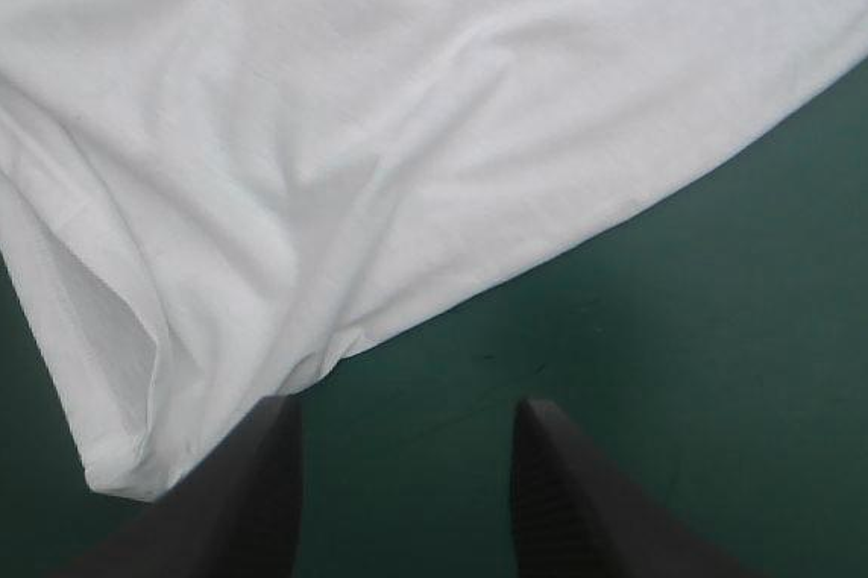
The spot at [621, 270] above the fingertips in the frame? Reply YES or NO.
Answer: YES
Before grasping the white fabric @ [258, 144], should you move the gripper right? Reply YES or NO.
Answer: NO
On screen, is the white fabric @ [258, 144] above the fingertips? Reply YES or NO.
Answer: YES
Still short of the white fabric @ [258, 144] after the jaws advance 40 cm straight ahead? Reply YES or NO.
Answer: NO
